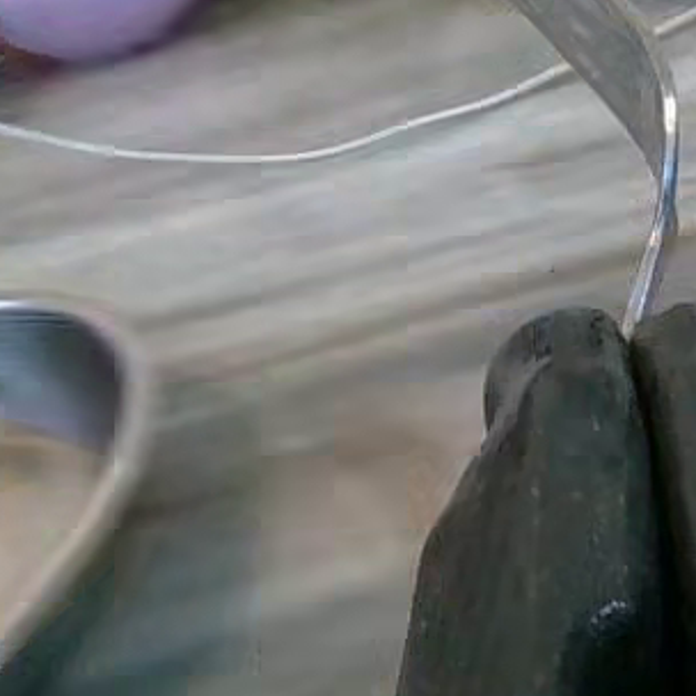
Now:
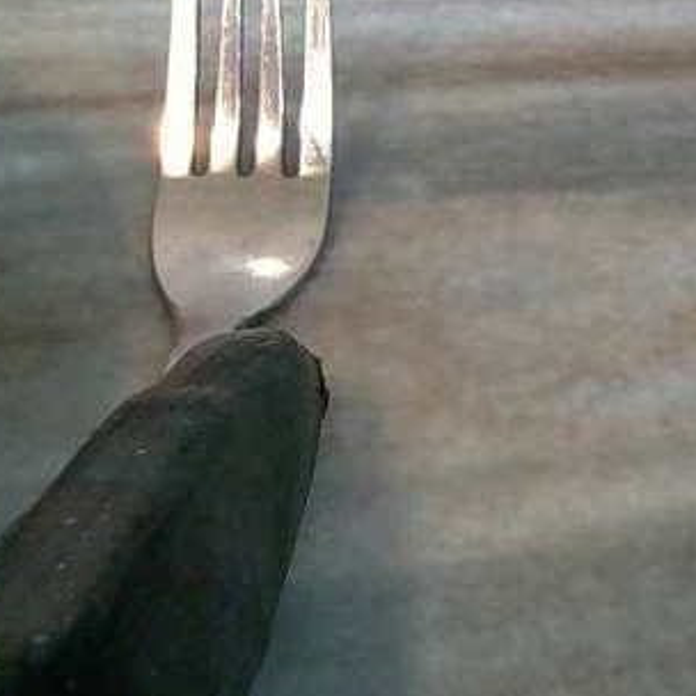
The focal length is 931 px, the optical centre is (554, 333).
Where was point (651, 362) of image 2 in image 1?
hidden
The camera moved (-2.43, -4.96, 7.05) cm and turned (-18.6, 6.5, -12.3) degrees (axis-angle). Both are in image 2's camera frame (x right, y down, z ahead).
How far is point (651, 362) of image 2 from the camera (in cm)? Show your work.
Match in image 1: hidden, so can't triangulate
Depth ≈ 10.4 cm
